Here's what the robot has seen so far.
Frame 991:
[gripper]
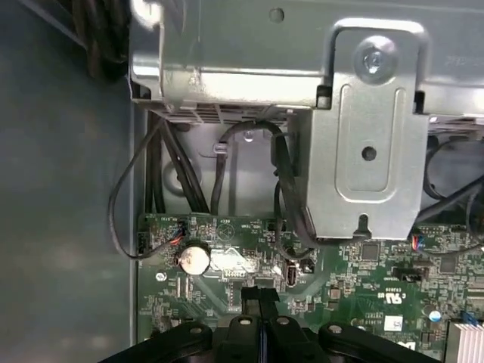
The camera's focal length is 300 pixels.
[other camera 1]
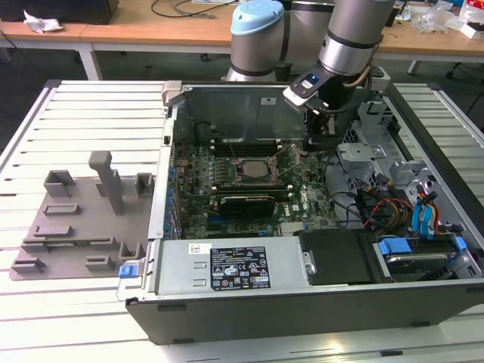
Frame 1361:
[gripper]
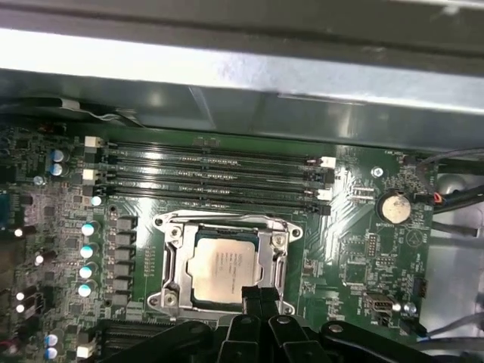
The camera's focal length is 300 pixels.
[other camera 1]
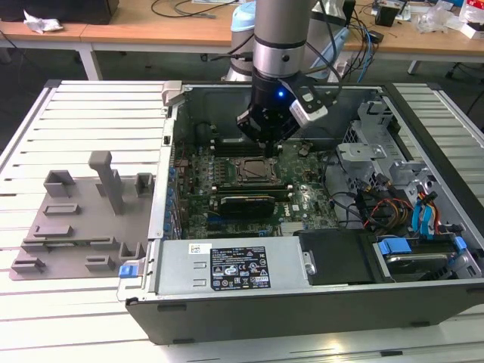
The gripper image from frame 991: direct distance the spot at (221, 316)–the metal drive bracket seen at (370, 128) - 16.7cm.
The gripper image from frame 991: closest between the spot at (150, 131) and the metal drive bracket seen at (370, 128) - The metal drive bracket seen at (370, 128).
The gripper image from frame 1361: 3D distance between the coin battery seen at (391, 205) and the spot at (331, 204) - 4.1cm.
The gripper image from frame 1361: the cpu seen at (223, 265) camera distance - 20.3cm.
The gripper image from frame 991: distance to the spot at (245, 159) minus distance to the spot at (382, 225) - 9.4cm.
